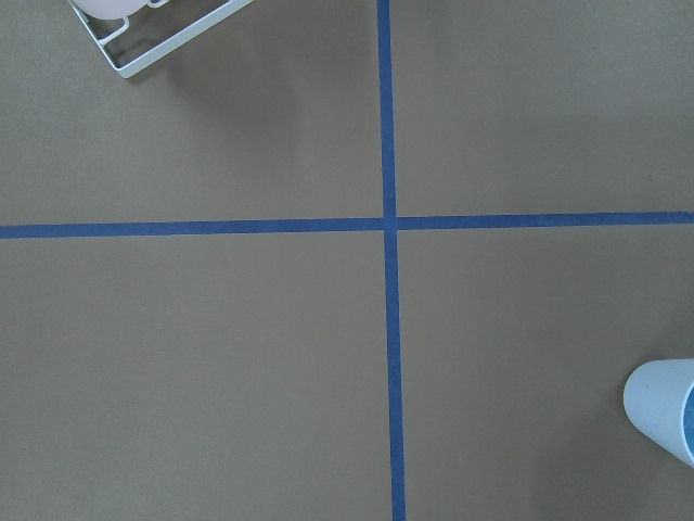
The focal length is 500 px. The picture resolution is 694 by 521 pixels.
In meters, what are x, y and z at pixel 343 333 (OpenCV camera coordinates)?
(-0.003, 0.053, 0.382)

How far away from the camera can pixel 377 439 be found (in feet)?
1.238

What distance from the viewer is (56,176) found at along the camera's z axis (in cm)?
38.8

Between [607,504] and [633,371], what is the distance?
0.331 ft

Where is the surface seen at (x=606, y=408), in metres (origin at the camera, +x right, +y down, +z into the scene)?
(0.196, 0.110, 0.381)

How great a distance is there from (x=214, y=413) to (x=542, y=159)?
0.317m

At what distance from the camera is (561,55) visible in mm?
398

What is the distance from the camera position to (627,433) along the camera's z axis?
380 mm

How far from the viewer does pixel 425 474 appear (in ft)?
1.234

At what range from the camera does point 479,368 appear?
1.252 ft

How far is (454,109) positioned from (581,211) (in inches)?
4.97

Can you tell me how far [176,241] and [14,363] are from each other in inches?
5.94

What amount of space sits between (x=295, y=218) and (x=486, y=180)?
0.151 metres

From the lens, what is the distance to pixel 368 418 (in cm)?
37.8

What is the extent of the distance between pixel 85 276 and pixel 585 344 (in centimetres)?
38.4

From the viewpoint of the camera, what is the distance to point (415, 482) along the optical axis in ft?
1.232

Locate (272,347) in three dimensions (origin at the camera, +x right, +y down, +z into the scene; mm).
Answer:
(-56, 64, 381)

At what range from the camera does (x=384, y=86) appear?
395 mm
